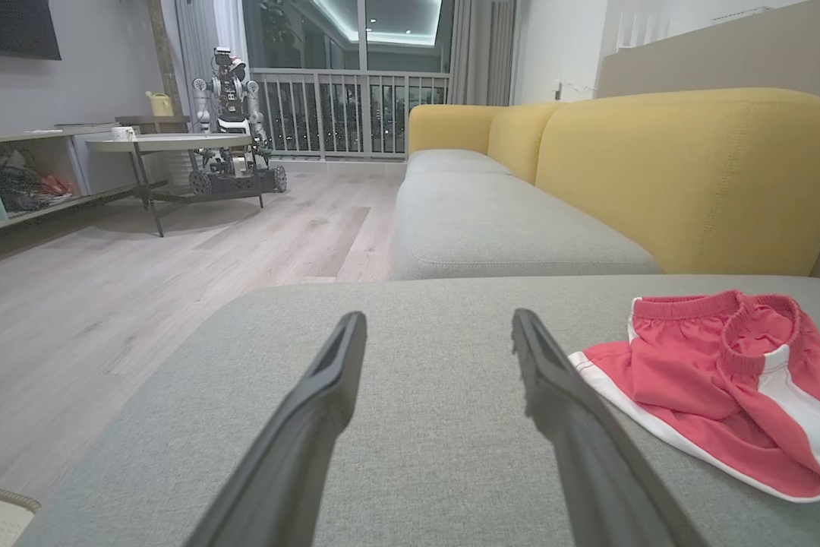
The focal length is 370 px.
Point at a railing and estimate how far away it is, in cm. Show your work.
Pixel: (336, 111)
Edges: (348, 156), (350, 70)
Size in the image = √((350 - 348)² + (156 - 70)²) = 86 px
Real size ≈ 84.5 cm
Distance = focal length · real size / size in the image = 370 · 84.5 / 86 = 363.5 cm
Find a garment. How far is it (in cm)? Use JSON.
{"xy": [725, 378], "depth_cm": 28.5}
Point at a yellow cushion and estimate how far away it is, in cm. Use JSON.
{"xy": [708, 169], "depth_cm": 71.8}
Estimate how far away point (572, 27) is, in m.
2.129
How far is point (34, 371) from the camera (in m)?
0.902
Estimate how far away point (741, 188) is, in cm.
69.0
